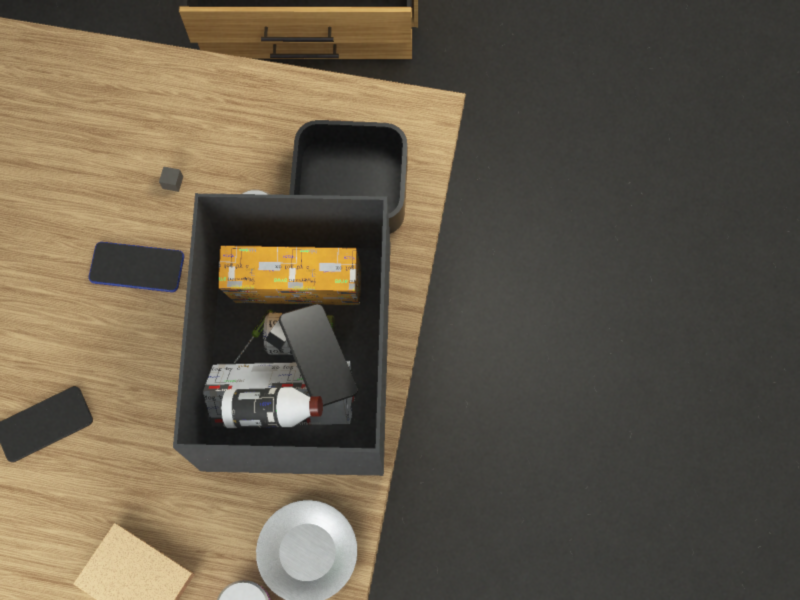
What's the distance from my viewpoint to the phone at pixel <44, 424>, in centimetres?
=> 185
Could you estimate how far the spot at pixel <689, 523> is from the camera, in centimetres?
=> 239
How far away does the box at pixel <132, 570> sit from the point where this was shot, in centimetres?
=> 176
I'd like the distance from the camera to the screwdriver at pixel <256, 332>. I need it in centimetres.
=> 188
